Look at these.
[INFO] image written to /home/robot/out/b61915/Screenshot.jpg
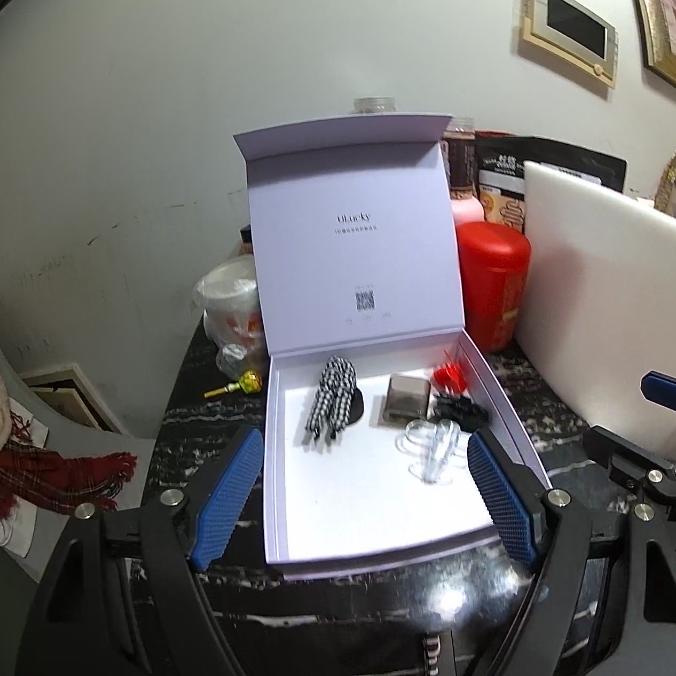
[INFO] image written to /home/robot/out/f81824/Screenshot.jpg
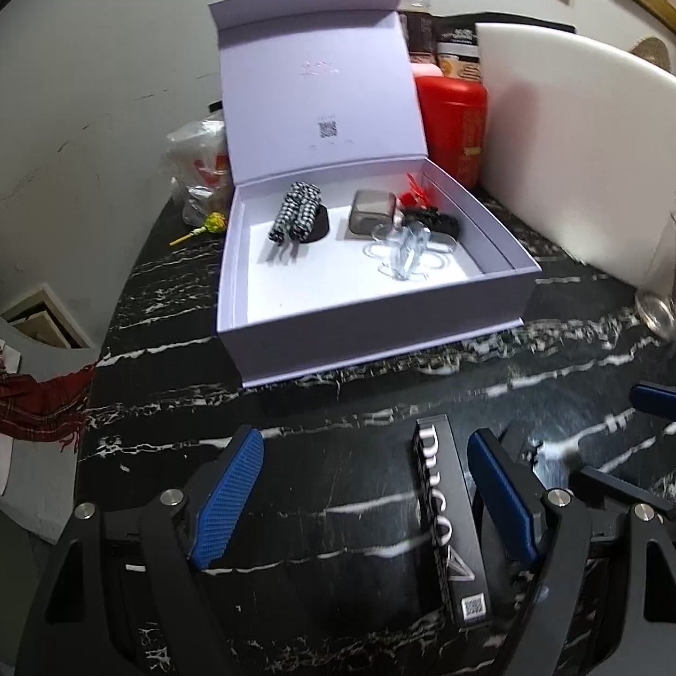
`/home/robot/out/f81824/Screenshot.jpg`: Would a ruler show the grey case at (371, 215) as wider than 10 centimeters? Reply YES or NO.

NO.

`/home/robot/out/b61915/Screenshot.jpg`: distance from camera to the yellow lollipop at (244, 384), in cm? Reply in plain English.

It's about 37.8 centimeters away.

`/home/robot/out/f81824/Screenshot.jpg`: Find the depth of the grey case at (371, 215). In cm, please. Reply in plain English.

Estimated at 29.8 centimeters.

